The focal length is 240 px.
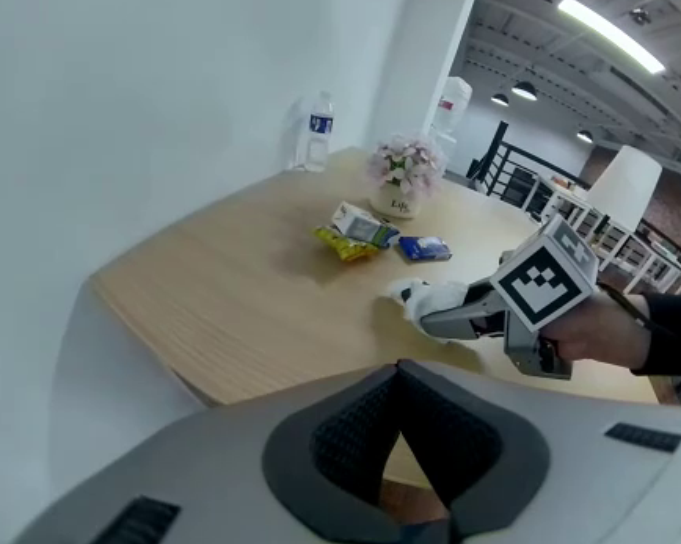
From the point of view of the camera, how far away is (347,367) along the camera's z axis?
0.258m

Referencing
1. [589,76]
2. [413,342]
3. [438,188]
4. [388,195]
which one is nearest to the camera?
[413,342]

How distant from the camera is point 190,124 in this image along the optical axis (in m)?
0.332

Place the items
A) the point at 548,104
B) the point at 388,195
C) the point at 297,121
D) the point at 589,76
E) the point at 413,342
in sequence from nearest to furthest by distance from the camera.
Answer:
the point at 413,342, the point at 388,195, the point at 297,121, the point at 589,76, the point at 548,104

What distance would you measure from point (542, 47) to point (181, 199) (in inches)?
221.27

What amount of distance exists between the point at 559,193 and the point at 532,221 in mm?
2324

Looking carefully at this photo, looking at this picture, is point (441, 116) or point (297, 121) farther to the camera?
point (441, 116)

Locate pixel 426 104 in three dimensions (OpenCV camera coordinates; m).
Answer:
(0.408, -0.871, 0.983)

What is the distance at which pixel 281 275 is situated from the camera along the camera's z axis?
34.7cm

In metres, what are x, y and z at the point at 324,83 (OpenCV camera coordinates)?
(-0.074, -0.547, 0.580)

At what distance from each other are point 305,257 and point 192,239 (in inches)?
7.50

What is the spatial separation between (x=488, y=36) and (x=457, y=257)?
5503 millimetres

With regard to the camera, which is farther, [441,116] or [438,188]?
[441,116]

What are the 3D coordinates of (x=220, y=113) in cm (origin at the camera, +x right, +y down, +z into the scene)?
(-23.3, -27.8, 37.0)

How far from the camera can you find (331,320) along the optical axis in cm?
30.2

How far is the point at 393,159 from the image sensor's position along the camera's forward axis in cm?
42.0

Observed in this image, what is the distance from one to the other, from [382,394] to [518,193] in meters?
4.183

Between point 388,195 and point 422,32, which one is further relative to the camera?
point 422,32

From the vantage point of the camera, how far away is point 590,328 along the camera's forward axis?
13.8cm

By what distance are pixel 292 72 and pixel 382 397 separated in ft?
2.133

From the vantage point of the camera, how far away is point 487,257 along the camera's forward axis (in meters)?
0.471

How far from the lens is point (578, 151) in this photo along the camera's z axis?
3239 mm

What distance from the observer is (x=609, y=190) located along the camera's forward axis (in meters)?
0.298
